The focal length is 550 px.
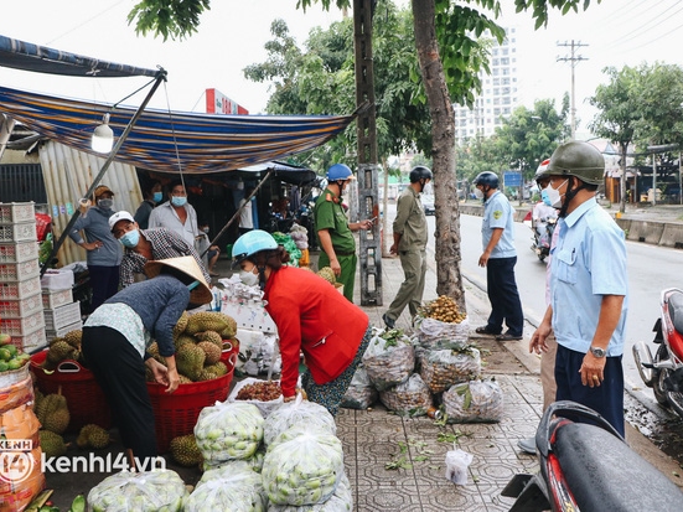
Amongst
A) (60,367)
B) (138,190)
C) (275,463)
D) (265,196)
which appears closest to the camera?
(275,463)

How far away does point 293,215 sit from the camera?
19444mm

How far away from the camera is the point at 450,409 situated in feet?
14.6

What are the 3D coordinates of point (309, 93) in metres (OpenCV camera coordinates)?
(-0.79, -3.98, 13.54)

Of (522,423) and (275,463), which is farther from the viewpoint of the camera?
(522,423)

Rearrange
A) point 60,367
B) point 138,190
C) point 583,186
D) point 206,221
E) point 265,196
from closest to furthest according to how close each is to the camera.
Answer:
point 583,186
point 60,367
point 138,190
point 206,221
point 265,196

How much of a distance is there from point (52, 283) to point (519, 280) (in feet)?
29.9

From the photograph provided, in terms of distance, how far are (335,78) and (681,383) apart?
445 inches

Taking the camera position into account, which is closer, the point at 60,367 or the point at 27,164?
the point at 60,367

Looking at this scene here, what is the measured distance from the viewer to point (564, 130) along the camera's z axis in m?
42.7

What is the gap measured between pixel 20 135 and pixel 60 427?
7909mm

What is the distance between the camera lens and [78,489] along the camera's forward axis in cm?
345

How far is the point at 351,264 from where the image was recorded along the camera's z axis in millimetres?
7112

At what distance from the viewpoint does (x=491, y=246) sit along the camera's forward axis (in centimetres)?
665

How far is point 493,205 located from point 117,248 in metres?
4.90

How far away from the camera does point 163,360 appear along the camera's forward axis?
405cm

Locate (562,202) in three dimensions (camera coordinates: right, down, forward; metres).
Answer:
(1.24, -0.30, 3.16)

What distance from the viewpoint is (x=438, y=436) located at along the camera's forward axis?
4.20m

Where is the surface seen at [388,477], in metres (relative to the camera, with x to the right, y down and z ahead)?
(0.31, 1.45, 3.64)

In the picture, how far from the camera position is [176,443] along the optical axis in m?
3.74

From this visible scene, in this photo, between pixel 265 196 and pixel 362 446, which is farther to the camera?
pixel 265 196

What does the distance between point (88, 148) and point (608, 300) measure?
5.95 m

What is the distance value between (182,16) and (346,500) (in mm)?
6491
